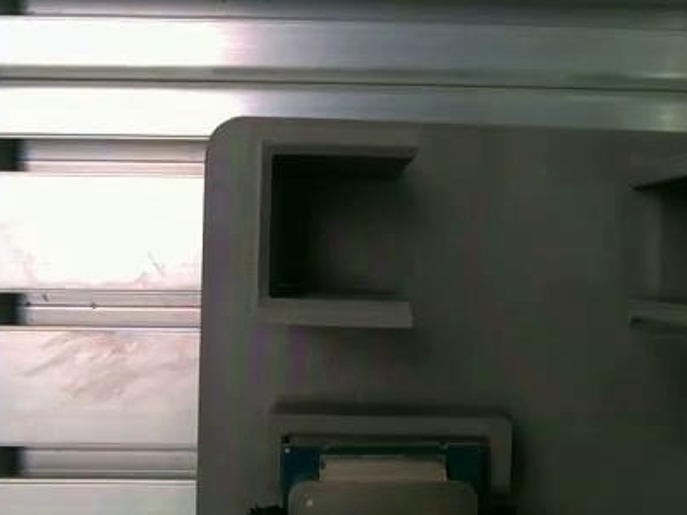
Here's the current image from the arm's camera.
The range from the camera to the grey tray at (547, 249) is 0.172 m.
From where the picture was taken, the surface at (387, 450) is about 0.160 m away.
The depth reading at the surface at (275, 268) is 0.149 m.
